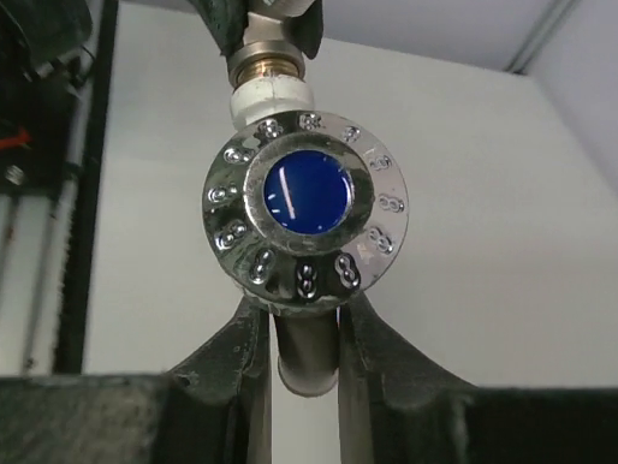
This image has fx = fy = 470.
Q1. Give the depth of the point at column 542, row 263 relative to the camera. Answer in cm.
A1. 56.5

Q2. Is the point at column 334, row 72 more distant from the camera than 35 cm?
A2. Yep.

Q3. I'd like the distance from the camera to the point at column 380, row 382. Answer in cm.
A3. 7.2

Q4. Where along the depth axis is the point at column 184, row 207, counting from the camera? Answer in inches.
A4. 17.9

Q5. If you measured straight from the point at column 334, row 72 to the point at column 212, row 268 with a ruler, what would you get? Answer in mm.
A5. 386

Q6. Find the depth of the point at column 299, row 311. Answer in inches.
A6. 3.5

